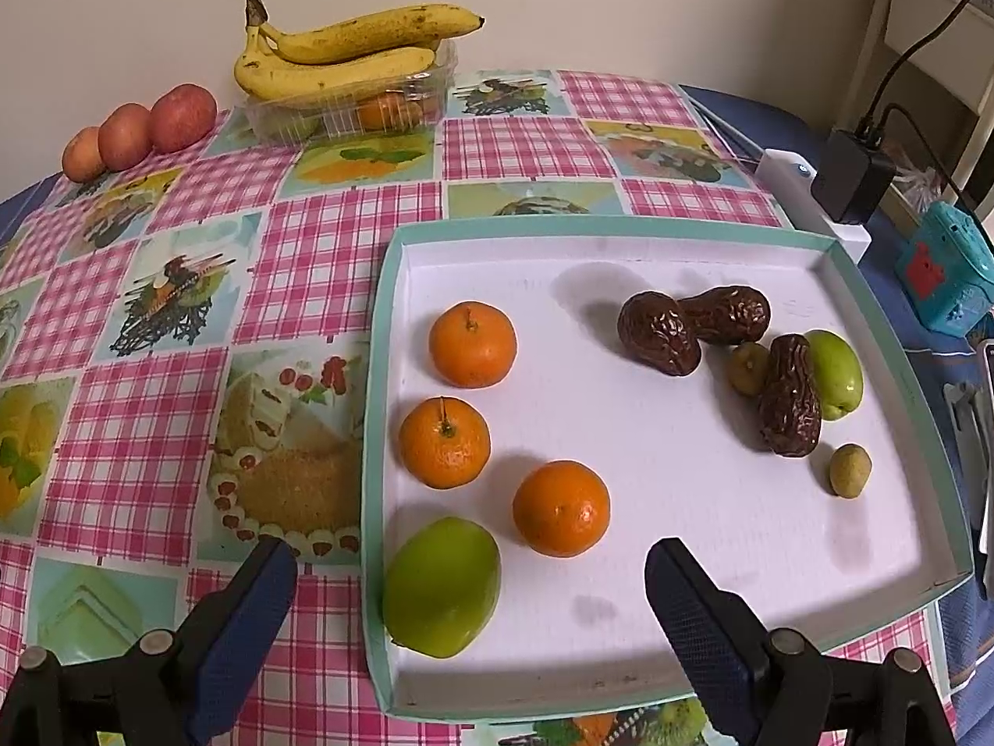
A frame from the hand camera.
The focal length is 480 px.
The physical width of the green fruit at (441, 586) comes out to 4 cm.
In this photo, of the green fruit at (441, 586) and the black adapter, the one closer to the camera is the green fruit.
Seen from the camera, the brown fruit at (186, 114) lies at a depth of 35 cm.
In camera coordinates, the tray at (571, 639) has a depth of 16 cm.
